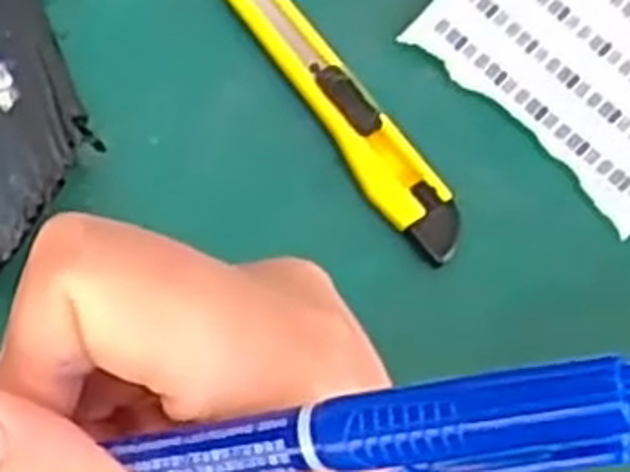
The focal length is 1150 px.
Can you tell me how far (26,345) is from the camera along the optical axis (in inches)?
7.15

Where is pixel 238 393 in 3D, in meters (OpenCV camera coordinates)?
(-0.012, 0.024, 0.178)

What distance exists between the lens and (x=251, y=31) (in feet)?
1.17

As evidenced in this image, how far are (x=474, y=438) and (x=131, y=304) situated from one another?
55mm

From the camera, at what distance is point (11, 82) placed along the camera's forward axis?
1.040ft

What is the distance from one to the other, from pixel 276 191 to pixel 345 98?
3.4cm

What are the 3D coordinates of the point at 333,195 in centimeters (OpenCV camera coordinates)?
(0.5, -1.2, 34.3)

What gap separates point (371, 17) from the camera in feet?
1.22

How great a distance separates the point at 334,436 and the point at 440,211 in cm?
18.1

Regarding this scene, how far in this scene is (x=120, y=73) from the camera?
13.66 inches

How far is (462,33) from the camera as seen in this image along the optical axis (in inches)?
14.42

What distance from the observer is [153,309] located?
0.580 feet

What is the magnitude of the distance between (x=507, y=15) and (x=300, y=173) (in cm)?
8.0

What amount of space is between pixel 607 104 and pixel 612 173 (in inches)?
0.81

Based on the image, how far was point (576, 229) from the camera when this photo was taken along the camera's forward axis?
14.00 inches

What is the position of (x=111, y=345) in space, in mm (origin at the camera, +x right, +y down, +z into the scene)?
(-32, 17, 178)

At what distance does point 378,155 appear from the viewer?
345 millimetres
